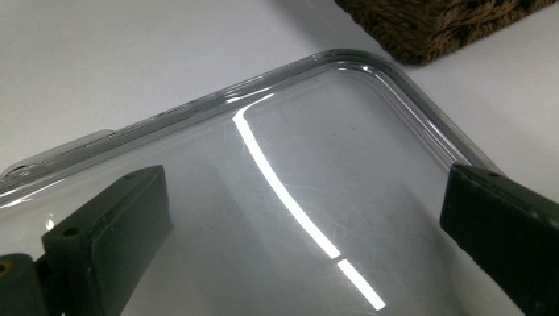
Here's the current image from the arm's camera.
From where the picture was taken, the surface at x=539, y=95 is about 13.0 centimeters away.
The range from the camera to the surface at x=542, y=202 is 6.1 centimeters.
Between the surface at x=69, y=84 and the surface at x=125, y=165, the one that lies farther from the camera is the surface at x=69, y=84.
